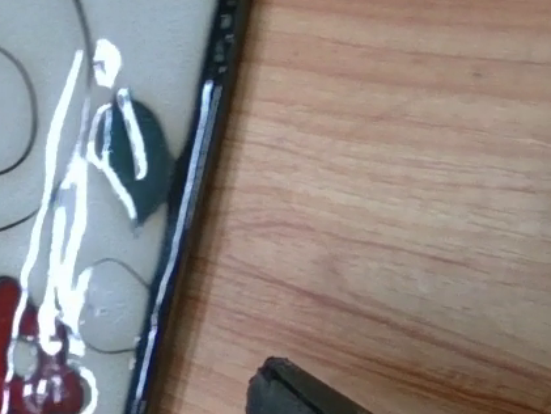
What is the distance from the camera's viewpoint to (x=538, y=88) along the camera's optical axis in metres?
0.150

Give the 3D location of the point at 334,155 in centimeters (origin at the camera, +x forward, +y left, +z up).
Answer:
(16.8, -1.0, 0.9)

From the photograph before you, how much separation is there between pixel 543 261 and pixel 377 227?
0.092 ft

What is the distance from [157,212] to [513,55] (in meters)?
0.072

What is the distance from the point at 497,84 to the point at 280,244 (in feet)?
0.156

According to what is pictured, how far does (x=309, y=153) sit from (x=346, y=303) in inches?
1.16

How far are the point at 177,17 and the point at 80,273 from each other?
59mm

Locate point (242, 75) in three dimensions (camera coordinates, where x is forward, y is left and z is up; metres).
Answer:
(0.179, 0.007, 0.027)

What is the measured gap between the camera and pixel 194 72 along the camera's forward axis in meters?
0.178

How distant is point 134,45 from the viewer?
0.181m

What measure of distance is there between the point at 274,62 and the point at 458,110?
0.125 ft

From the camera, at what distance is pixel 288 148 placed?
17.3 cm

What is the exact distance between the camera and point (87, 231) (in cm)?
18.5

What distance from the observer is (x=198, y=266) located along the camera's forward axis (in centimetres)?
18.3

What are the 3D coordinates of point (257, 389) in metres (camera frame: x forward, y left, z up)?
(0.147, 0.003, -0.031)

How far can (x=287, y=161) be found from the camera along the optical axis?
0.568 feet

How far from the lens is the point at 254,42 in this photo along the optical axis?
0.178 m

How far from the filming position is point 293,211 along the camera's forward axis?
172mm
